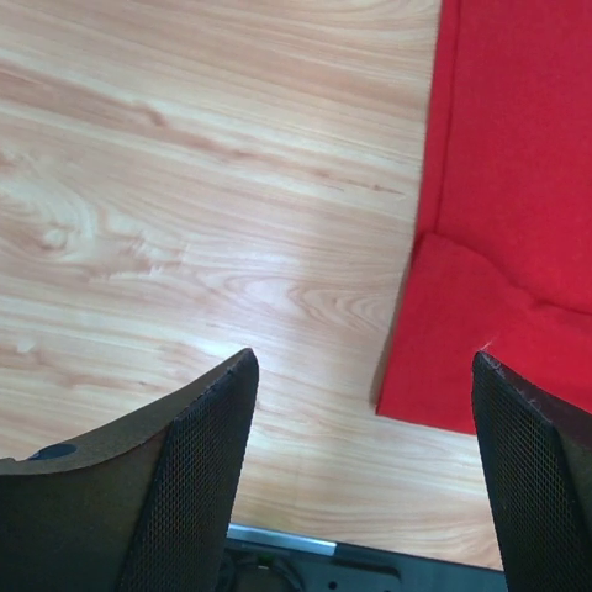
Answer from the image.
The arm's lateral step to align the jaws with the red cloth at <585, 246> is 15.5 cm right.
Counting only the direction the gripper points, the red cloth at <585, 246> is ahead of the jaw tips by 16.9 cm.
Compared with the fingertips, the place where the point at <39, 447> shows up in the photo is lower.
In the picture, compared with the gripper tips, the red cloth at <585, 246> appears higher.
